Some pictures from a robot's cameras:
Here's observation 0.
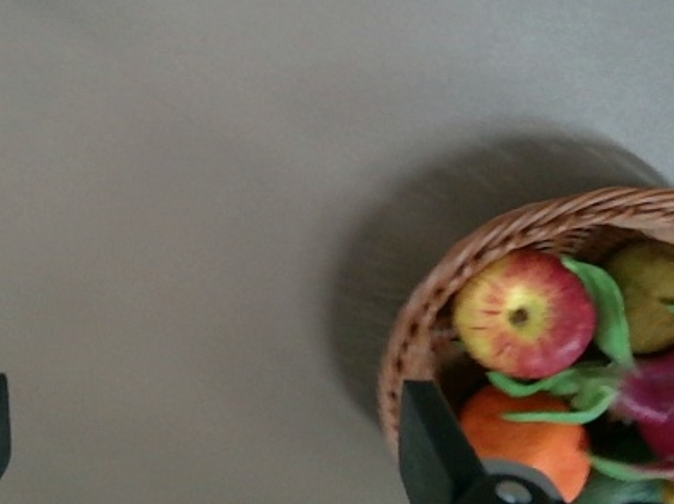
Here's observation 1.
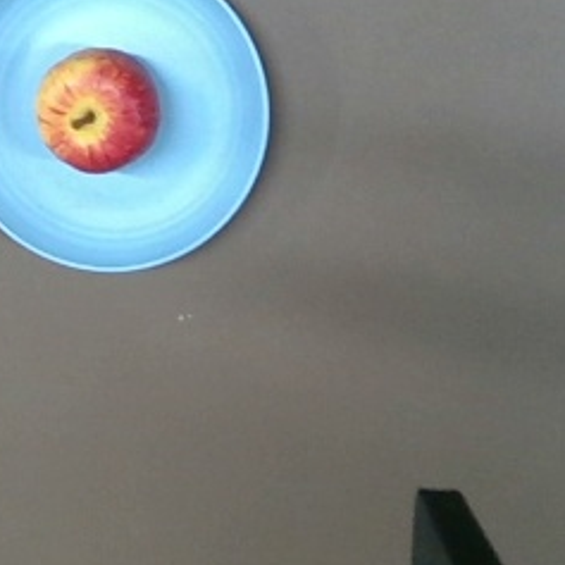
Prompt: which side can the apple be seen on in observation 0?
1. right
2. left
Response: 1. right

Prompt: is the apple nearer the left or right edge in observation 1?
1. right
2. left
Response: 2. left

